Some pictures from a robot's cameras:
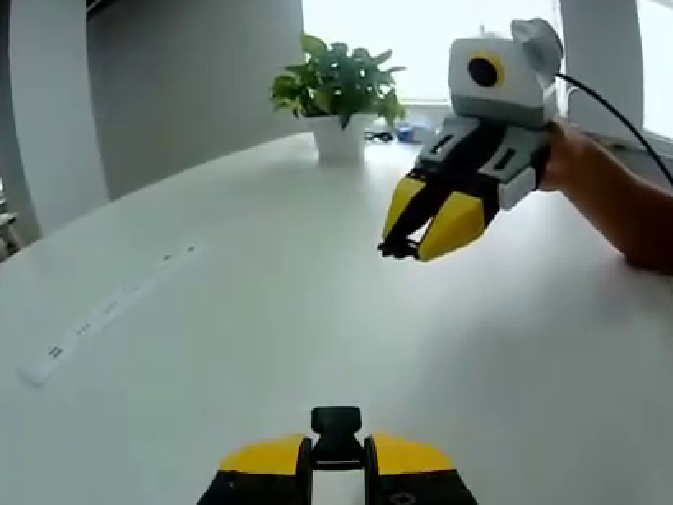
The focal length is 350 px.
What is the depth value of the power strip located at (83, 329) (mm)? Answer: 278
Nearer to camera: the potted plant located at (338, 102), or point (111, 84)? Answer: potted plant located at (338, 102)
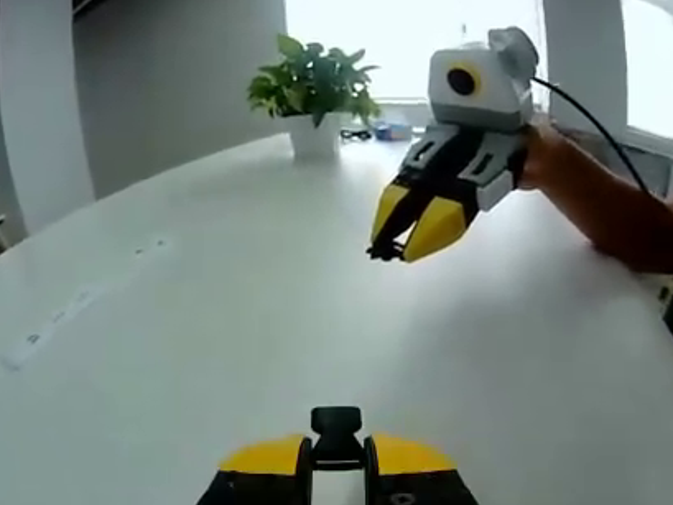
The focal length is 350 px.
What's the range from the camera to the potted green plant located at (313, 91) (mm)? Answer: 831
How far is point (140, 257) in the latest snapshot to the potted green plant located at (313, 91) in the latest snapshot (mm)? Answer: 627
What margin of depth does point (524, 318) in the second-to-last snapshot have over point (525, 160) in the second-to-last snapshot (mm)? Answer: 62
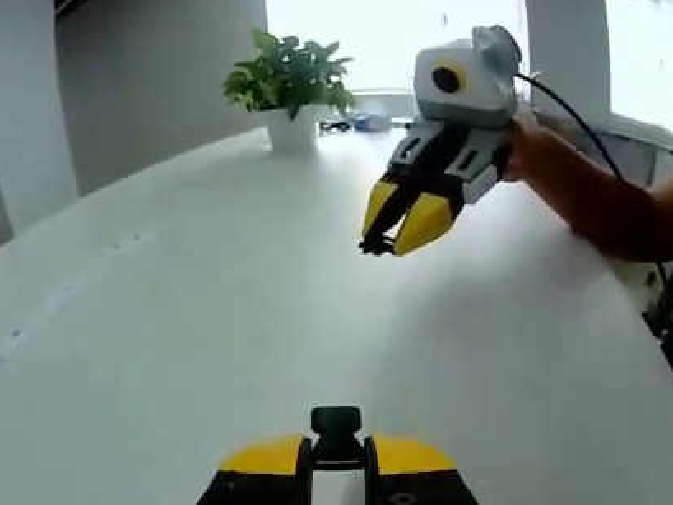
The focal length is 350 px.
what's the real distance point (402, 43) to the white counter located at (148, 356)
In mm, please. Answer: 2384
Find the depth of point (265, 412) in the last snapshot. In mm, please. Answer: 181
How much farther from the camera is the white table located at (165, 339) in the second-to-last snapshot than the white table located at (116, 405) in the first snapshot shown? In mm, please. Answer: 58
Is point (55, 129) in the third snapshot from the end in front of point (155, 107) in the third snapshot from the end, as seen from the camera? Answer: yes
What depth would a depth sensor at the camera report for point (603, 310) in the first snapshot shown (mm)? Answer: 245
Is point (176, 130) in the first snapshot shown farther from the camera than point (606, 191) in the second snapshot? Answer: yes
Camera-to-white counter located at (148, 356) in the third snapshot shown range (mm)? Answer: 226
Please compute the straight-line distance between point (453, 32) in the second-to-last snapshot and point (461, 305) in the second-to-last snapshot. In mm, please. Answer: 2299
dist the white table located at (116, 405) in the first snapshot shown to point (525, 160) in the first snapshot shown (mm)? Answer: 320
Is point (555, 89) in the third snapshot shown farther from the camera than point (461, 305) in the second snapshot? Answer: yes
